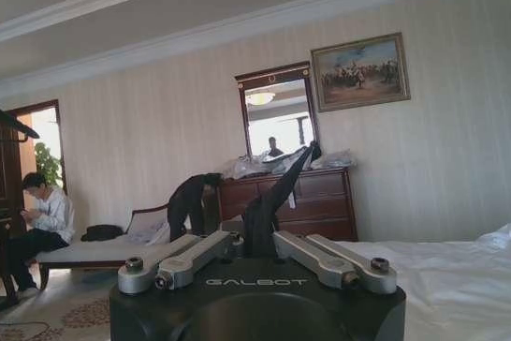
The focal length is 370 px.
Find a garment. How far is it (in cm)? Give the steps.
Position in the image: (56, 219)
Edges: (39, 203), (73, 220)
Size in the image = √((73 − 39)² + (220 − 203)²) = 38 px
Physical size ≈ 39.2 cm
Depth = focal length × physical size / size in the image = 370 × 39.2 / 38 = 381.7 cm
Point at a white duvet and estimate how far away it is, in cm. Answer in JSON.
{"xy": [466, 289], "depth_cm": 95.1}
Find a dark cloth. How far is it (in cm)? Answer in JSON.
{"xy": [22, 247], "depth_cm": 351.0}
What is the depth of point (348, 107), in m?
3.450
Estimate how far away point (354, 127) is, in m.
3.435
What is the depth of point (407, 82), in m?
3.284
